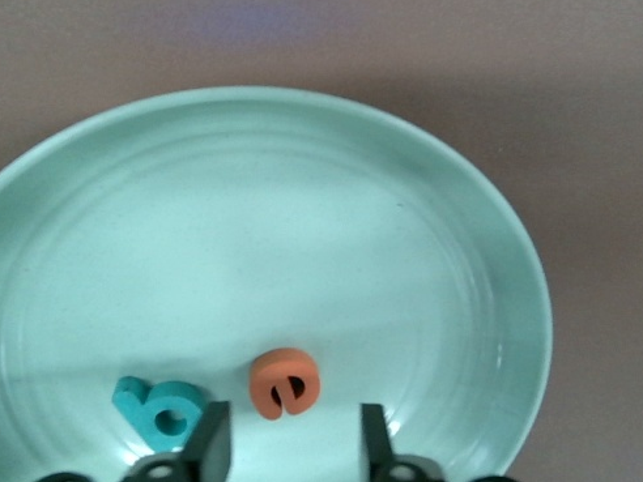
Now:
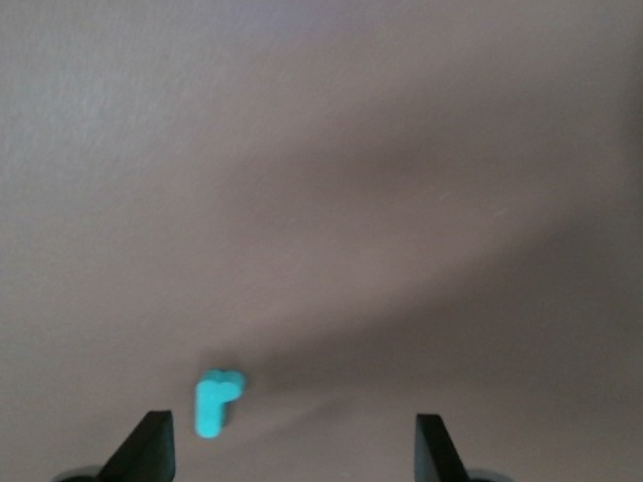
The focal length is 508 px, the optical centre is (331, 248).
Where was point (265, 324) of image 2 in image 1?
out of view
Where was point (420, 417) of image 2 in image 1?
on the gripper
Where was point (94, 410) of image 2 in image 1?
out of view
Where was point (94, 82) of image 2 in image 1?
out of view
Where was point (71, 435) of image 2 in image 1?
out of view
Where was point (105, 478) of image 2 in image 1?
on the gripper
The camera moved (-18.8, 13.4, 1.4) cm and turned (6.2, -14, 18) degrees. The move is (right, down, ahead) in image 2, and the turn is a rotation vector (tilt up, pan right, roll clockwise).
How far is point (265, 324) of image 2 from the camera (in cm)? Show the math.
Same point in image 1: out of view, so can't triangulate
Estimated depth ≈ 18.8 cm
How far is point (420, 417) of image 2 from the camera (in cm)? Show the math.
Same point in image 1: it moves with the camera, so can't triangulate
Estimated depth ≈ 14.6 cm
